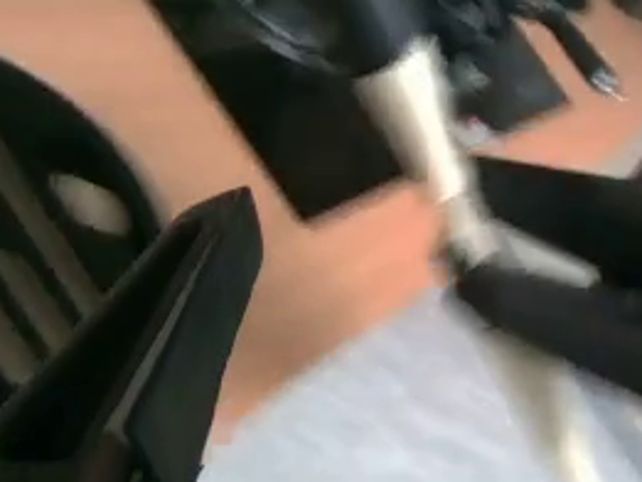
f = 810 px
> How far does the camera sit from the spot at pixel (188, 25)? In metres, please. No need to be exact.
Its depth is about 0.69 m.
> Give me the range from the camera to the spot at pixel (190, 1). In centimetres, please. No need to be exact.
About 70 cm.
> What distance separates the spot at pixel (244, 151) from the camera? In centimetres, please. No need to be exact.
Looks like 67 cm.
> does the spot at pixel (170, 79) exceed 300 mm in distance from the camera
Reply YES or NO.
YES
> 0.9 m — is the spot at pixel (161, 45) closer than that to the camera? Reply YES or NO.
YES
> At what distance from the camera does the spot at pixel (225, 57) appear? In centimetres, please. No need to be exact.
Approximately 71 cm.
